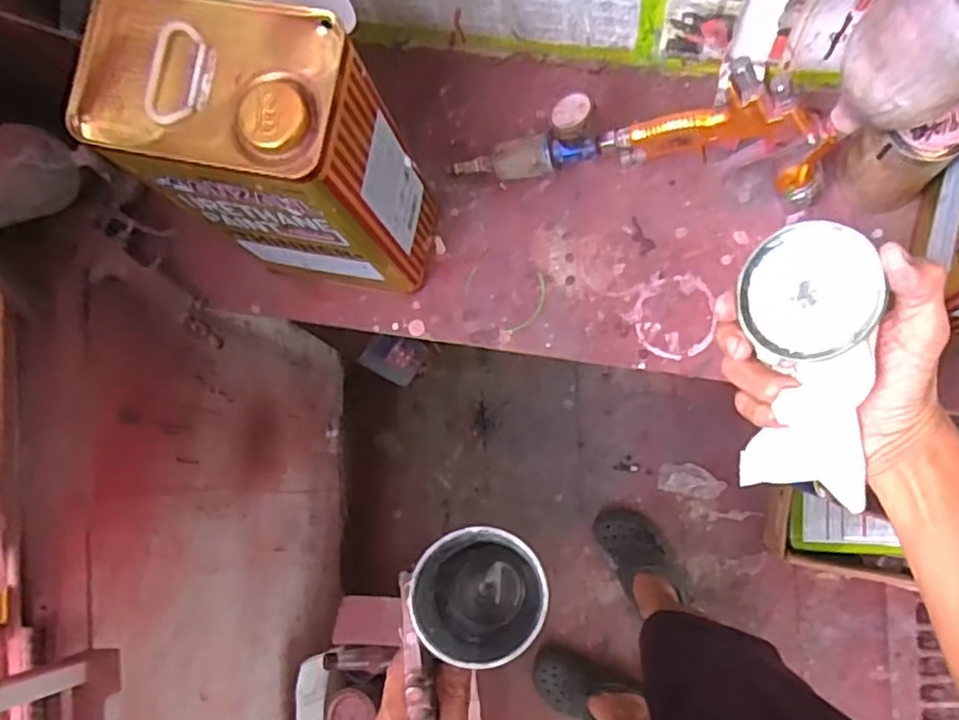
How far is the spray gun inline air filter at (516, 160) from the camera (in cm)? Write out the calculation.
Edges: (450, 174), (598, 140)
Real size ≈ 13.8 cm
Apparent size = √((598 - 450)² + (174 - 140)²) = 152 px
Focal length ≈ 660 px
Distance = focal length · real size / apparent size = 660 · 13.8 / 152 = 59.9 cm
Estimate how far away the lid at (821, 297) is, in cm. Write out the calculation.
Edges: (789, 225), (789, 374)
Real size ≈ 8.5 cm
Apparent size = 374 - 225 = 149 px
Distance = focal length · real size / apparent size = 660 · 8.5 / 149 = 37.7 cm
